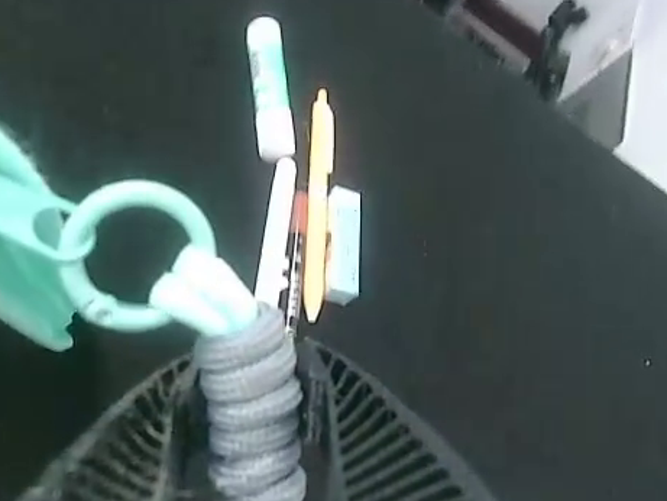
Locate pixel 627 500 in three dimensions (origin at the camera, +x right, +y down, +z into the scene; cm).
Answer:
(16.2, 13.8, 37.0)

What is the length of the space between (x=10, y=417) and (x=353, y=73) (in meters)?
0.28

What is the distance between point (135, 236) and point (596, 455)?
0.911 ft

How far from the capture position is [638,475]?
0.38m

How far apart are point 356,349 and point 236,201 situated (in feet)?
0.32

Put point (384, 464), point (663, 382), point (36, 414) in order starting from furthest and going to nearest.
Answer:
point (663, 382), point (36, 414), point (384, 464)

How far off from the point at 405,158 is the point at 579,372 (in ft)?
0.54

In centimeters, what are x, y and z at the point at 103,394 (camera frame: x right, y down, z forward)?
(-9.5, 6.0, 26.6)

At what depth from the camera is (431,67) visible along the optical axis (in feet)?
1.50

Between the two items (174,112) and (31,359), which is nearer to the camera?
(31,359)

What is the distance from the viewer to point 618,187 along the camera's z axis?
492 millimetres

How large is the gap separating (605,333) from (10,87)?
365mm

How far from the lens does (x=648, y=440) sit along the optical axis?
397 mm

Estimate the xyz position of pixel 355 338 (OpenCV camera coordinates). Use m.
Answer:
(0.011, 0.045, 0.335)

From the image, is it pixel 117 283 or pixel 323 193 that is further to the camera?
pixel 323 193

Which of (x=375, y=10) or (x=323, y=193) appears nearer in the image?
(x=323, y=193)

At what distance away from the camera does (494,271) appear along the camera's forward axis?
39.9 cm

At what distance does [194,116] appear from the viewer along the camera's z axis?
349mm

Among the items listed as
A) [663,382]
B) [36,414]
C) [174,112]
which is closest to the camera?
[36,414]

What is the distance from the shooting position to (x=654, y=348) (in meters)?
0.43

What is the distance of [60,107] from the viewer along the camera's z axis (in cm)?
31.4

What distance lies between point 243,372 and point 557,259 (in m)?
0.35

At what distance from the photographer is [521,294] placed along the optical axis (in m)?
0.40
